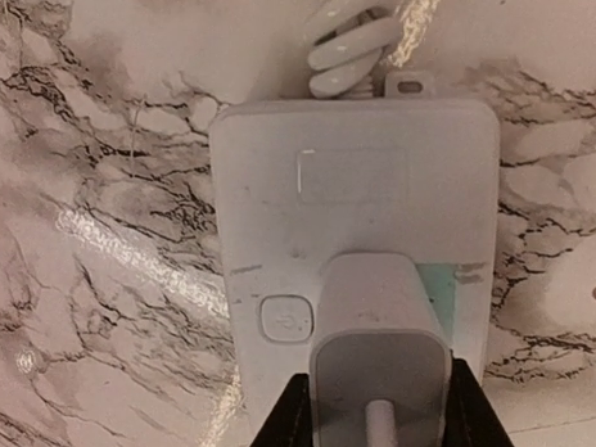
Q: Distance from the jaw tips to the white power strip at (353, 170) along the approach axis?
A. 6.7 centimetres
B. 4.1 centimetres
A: B. 4.1 centimetres
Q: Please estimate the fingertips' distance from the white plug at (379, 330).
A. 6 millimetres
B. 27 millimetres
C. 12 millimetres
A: B. 27 millimetres
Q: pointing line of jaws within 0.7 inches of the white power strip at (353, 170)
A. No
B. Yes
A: A. No
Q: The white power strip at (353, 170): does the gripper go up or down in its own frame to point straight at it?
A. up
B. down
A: A. up
